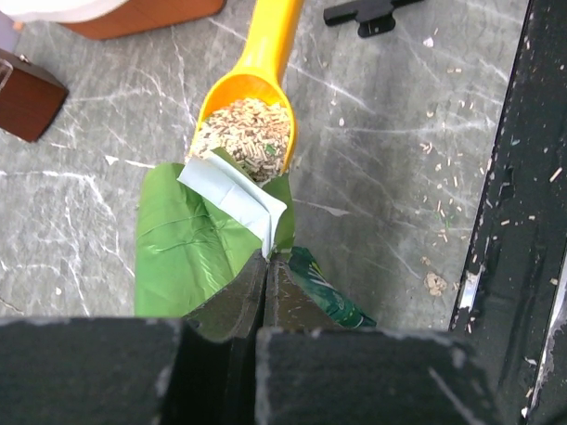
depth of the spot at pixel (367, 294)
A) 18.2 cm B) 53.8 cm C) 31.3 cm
C)
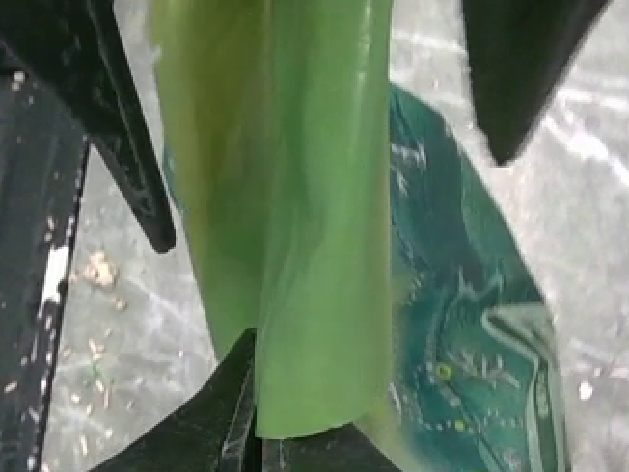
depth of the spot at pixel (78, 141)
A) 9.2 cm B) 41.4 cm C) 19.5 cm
B)
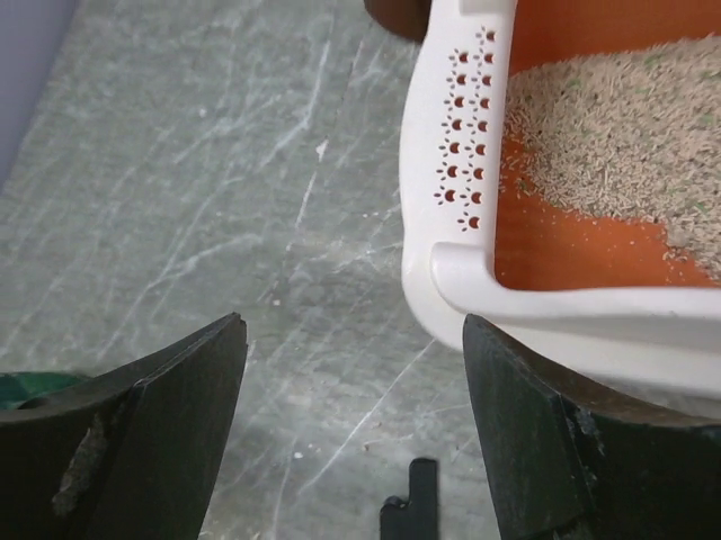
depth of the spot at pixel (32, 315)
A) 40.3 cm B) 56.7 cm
B)
